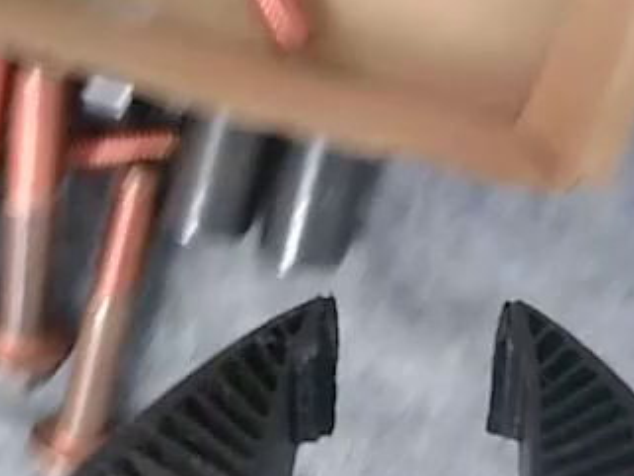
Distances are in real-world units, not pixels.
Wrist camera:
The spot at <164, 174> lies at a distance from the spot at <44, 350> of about 0.050 metres.
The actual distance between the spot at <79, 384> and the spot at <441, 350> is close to 0.085 metres.
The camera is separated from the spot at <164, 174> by 0.209 metres.
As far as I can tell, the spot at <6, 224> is 0.208 metres from the camera.
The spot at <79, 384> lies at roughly 0.218 metres from the camera.
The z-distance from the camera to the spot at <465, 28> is 0.199 metres.
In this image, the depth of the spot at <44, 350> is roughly 0.219 metres.
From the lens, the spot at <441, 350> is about 0.218 metres away.
